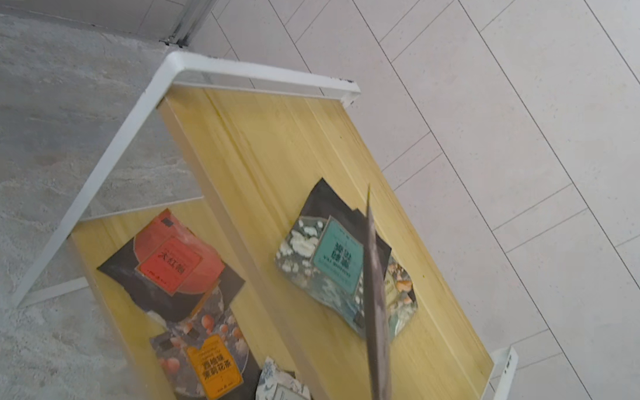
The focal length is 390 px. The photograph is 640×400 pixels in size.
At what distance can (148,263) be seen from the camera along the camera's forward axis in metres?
0.383

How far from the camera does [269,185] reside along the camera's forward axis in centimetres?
27.5

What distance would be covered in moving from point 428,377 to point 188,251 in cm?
25.8

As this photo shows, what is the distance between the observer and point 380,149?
0.659 meters

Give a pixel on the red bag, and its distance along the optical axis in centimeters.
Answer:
(177, 261), 39.9 centimeters

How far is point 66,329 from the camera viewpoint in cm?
47.5

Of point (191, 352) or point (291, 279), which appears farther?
point (191, 352)

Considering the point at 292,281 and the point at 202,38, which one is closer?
the point at 292,281

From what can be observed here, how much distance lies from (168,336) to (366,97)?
45.3cm

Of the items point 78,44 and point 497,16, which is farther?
point 78,44

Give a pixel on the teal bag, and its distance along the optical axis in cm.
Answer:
(338, 253), 27.0 cm

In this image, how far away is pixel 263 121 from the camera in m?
0.304

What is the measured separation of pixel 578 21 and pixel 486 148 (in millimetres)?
186

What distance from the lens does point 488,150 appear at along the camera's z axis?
0.547m

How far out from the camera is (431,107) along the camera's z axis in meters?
0.591

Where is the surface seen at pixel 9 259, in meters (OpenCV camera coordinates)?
(-0.328, 0.061, 0.481)

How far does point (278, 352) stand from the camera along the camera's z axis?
42.2 centimetres

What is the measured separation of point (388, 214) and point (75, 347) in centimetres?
37.1

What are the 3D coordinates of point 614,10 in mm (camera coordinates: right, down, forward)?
(354, -213, 429)

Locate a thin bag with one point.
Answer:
(376, 302)
